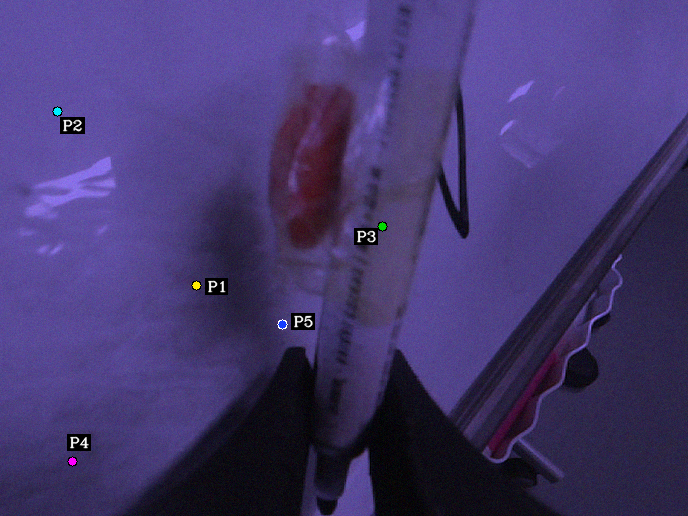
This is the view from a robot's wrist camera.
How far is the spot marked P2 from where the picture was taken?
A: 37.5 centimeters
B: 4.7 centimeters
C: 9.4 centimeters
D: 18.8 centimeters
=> C: 9.4 centimeters
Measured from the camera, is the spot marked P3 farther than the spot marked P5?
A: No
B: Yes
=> A: No
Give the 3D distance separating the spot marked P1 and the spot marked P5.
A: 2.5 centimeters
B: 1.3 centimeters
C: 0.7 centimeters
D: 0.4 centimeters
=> A: 2.5 centimeters
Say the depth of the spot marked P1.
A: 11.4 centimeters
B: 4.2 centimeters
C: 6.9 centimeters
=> A: 11.4 centimeters
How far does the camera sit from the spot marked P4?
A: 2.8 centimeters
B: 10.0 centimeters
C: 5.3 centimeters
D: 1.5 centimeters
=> B: 10.0 centimeters
